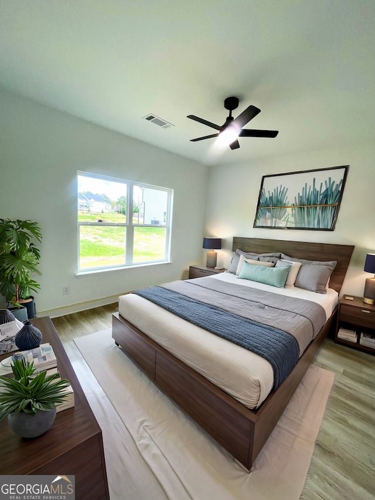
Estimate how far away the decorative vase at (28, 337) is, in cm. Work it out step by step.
Edge pixels: (28, 320), (28, 350)
Physical size ≈ 18.9 cm
Size in pixels = 350 − 320 = 30 px
Focal length ≈ 210 px
Depth = focal length × physical size ÷ size in pixels = 210 × 18.9 ÷ 30 = 132.3 cm
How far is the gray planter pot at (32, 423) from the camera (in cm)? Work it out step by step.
Edge pixels: (8, 422), (56, 416)
Physical size ≈ 20.2 cm
Size in pixels = √((56 − 8)² + (422 − 416)²) = 48 px
Depth = focal length × physical size ÷ size in pixels = 210 × 20.2 ÷ 48 = 88.4 cm
